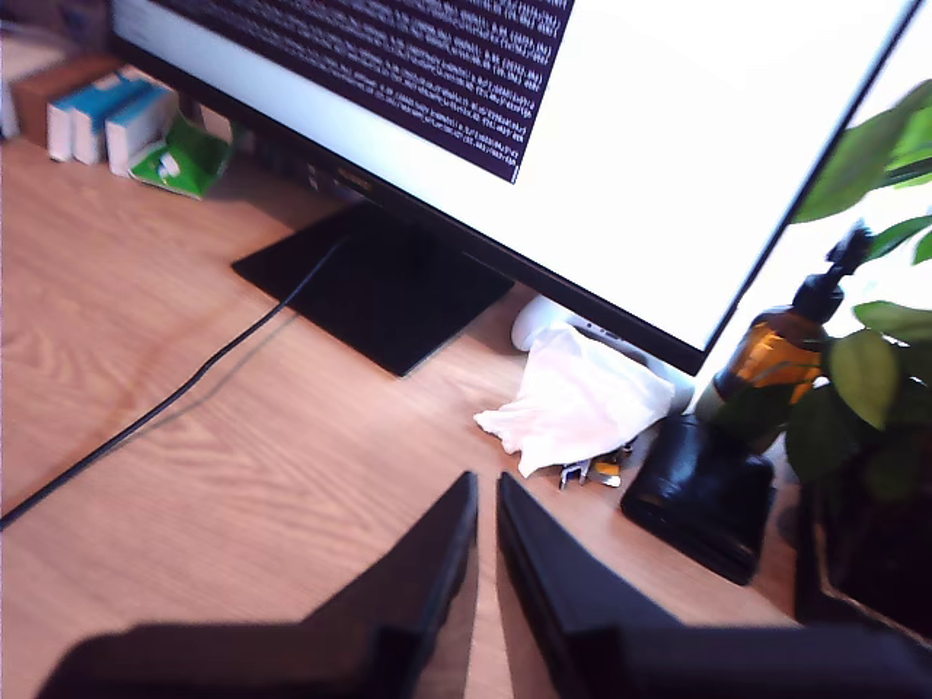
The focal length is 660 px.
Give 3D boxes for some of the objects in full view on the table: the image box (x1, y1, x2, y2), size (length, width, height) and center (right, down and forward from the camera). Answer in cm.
- black leather wallet: [620, 415, 773, 585], [9.9, 9.3, 2.7], [17.0, 10.4, 47.7] cm

